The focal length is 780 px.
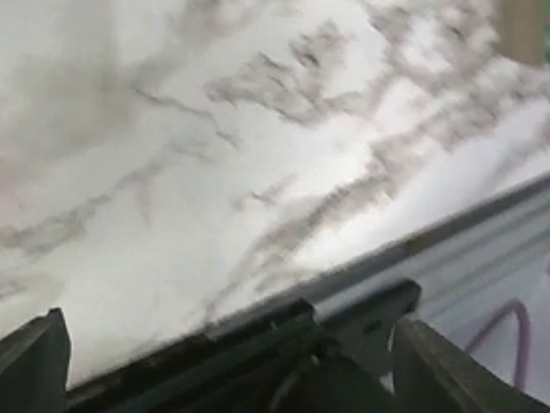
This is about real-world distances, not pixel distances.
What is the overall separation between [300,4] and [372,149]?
10.1 cm

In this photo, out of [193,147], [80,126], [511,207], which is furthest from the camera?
[511,207]

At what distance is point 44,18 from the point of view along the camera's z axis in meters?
0.219

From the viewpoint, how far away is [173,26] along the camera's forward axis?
25.3cm

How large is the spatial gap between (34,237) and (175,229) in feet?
0.202

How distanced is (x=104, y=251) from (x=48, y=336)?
148 mm

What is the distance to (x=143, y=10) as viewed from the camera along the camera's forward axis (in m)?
0.242

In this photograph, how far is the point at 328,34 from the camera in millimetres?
309

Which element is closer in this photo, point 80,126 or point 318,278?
point 80,126

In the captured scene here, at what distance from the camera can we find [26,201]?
0.800 feet

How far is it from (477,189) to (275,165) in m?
0.195

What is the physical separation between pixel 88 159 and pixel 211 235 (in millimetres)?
76

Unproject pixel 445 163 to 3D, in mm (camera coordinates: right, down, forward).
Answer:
(93, -23, 429)

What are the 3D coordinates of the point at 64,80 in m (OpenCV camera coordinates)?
(-0.063, -0.038, 0.233)

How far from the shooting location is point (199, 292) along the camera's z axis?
1.078 ft

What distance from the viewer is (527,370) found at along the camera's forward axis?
2.203 feet

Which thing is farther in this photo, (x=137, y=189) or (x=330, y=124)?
(x=330, y=124)

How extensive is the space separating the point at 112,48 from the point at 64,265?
0.078 m

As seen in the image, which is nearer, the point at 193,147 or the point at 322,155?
the point at 193,147

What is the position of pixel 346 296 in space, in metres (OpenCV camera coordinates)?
(0.038, 0.049, 0.418)

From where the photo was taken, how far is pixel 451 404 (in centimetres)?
10.0

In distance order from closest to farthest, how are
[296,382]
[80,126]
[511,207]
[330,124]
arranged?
1. [80,126]
2. [330,124]
3. [296,382]
4. [511,207]

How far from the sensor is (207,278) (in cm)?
32.9
